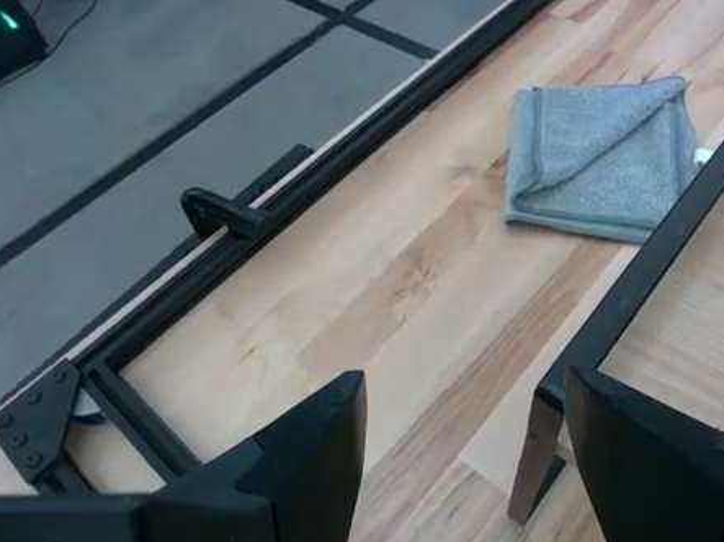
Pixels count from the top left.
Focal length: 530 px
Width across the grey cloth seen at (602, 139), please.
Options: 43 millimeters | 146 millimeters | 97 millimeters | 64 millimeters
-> 146 millimeters
